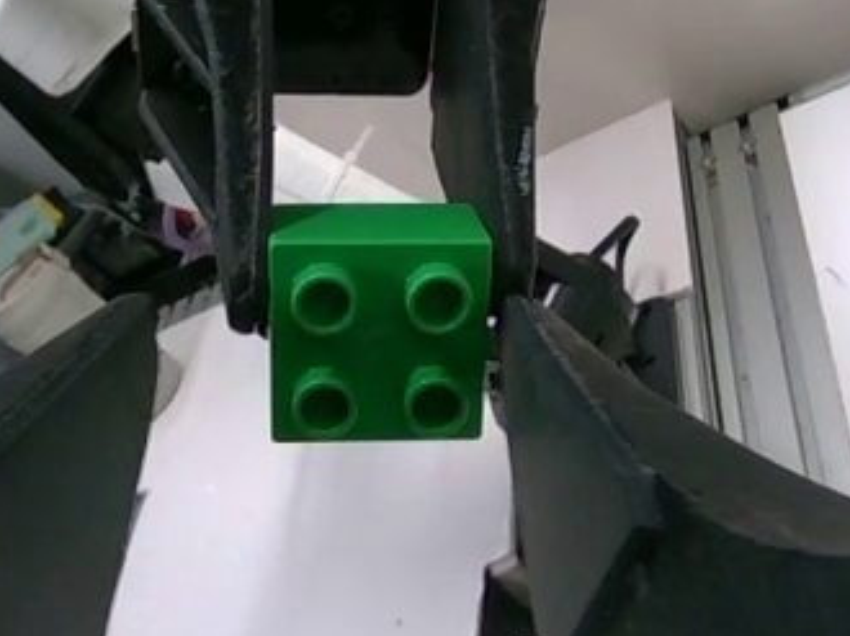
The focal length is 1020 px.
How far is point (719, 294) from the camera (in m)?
0.630
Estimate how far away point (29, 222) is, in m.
2.603
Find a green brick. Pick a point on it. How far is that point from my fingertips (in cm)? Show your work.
Where the fingertips would meet: at (325, 318), depth ≈ 14.9 cm
Green brick: at (379, 287), depth ≈ 14.1 cm
Ahead = object depth - fingertip depth = 14.1 - 14.9 = -0.8 cm
Right of the fingertips ≈ 0.8 cm
Down from the fingertips ≈ -0.5 cm
Total distance = √(ahead² + right² + down²) = √((-0.8)² + 0.8² + (-0.5)²) = 1.2 cm
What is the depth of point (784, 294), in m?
0.595
